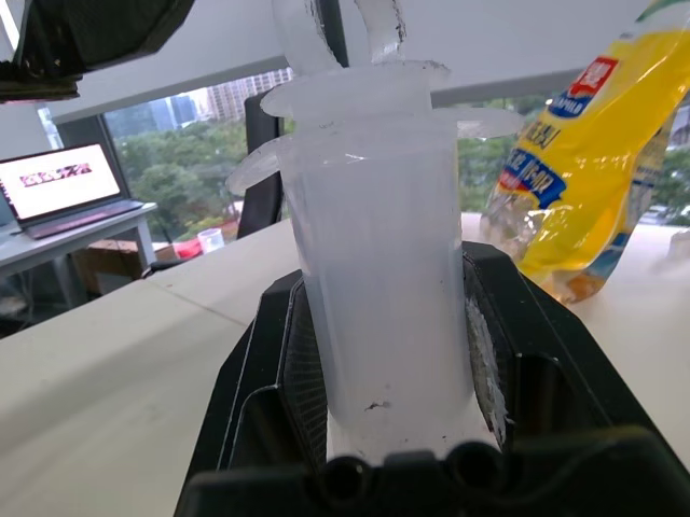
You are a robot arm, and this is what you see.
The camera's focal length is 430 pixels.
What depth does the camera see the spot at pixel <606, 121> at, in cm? 30.9 cm
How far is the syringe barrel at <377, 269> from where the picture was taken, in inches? 3.1 in
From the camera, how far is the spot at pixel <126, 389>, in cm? 34.9 cm
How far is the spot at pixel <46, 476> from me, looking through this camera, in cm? 26.8 cm
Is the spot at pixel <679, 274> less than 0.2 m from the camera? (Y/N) N
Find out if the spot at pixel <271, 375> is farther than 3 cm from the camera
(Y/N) Y
